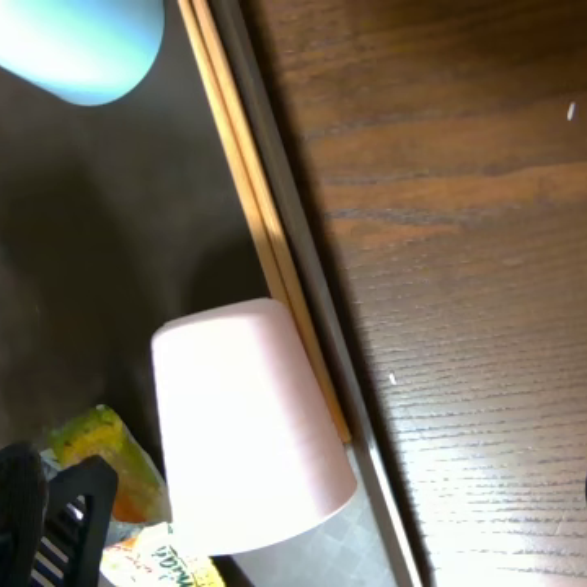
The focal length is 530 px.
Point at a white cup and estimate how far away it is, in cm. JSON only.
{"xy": [243, 426], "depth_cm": 19.3}
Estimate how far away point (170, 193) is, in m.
0.255
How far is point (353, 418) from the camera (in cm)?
24.4
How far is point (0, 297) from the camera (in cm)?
28.1
